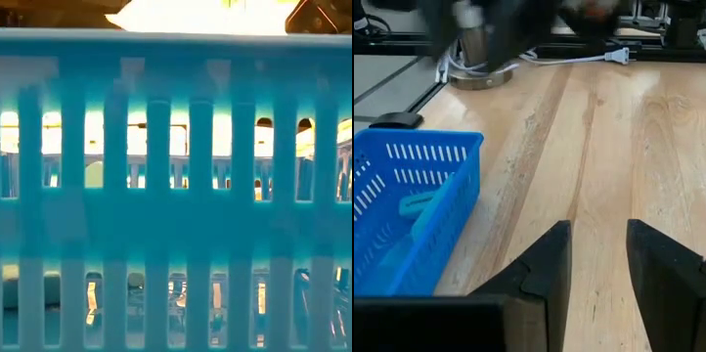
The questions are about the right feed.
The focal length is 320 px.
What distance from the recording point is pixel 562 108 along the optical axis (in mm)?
430

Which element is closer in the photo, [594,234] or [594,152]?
[594,234]

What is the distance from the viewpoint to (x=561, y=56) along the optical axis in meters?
0.560

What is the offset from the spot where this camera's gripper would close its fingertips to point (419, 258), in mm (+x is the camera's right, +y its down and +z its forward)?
(-87, 29, 84)

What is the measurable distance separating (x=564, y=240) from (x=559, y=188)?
0.721 ft

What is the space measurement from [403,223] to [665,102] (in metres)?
0.352

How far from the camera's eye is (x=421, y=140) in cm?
29.3

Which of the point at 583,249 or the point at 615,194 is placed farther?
the point at 615,194

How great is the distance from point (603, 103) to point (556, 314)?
39.5 centimetres

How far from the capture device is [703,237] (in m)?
0.240

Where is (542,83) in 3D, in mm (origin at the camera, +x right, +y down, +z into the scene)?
(20, -145, 496)

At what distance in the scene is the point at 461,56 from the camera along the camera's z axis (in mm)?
523

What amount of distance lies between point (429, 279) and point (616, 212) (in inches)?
6.15

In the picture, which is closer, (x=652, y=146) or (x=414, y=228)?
(x=414, y=228)

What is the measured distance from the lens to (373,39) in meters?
0.666

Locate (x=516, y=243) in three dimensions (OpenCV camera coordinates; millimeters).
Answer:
(-10, 55, 258)

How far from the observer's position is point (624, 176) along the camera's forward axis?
308 millimetres

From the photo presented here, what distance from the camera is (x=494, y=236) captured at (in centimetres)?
26.8

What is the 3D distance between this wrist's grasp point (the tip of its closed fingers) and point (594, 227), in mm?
160

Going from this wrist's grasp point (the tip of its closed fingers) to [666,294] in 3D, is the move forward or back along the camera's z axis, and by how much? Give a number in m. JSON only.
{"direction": "back", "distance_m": 0.038}

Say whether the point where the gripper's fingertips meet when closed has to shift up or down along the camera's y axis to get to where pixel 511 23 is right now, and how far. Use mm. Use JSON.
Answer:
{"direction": "up", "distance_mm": 103}

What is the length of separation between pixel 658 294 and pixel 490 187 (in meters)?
0.252

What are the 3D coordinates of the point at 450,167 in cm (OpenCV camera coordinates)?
(-7.2, -0.8, 30.0)

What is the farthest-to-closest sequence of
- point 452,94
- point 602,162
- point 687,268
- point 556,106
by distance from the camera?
point 452,94 > point 556,106 > point 602,162 > point 687,268

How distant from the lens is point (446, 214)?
0.227 m

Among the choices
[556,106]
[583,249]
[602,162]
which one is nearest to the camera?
[583,249]

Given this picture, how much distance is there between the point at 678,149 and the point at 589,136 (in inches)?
4.03
